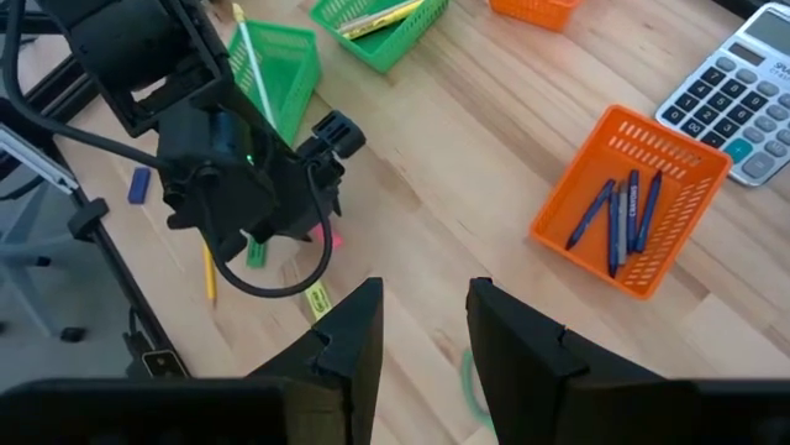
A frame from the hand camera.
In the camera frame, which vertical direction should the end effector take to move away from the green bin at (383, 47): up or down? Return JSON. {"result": "down"}
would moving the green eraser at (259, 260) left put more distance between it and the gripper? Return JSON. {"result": true}
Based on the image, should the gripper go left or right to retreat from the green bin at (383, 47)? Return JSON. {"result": "right"}
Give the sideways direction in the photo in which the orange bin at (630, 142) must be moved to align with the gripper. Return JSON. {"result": "left"}
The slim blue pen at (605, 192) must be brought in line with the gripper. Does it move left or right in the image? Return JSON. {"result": "left"}
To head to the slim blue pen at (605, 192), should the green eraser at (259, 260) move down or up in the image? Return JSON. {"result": "up"}
